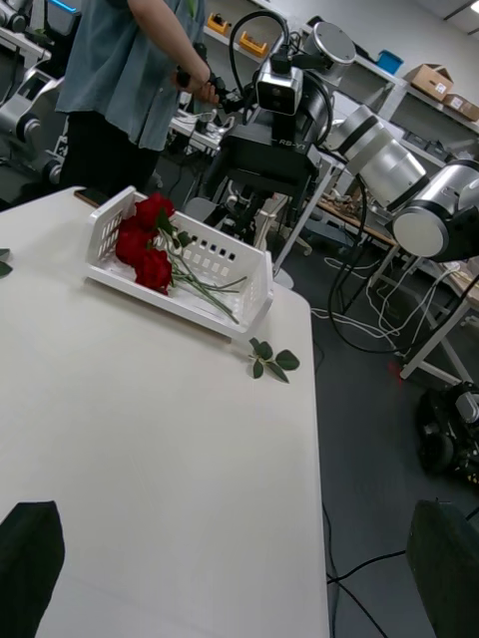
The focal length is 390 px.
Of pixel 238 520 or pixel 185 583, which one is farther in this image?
pixel 238 520

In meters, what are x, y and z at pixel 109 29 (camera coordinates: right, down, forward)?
(-0.382, -0.866, 1.153)

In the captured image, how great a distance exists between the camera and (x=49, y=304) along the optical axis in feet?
2.10

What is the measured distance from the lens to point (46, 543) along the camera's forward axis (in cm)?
9.3

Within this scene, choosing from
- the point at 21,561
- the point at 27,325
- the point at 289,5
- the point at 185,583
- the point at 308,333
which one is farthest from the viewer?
the point at 289,5

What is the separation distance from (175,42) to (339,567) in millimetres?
1793

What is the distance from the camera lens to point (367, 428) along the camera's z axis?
211.1cm

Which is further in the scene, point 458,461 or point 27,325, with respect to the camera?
point 458,461

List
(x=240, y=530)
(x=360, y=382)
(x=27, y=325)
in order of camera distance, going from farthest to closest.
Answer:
(x=360, y=382) → (x=27, y=325) → (x=240, y=530)

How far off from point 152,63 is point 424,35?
14.508 feet

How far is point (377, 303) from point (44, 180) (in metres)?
2.93

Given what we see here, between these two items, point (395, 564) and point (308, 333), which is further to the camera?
point (395, 564)

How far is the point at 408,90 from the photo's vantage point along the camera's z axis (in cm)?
428.3

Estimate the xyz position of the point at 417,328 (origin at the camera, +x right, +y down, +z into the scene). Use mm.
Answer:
(1593, 83, 3447)

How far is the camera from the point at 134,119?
4.153 feet

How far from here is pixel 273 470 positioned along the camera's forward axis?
1.870 feet

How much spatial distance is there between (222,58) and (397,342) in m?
4.12

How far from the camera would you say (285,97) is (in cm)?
38.7

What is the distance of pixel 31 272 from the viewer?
0.68 metres

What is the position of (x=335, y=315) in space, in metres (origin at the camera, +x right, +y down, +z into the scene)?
(0.780, -0.029, 3.105)

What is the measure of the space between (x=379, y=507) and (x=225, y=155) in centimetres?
171.6

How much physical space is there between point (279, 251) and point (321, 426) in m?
1.76

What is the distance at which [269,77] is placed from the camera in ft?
1.24
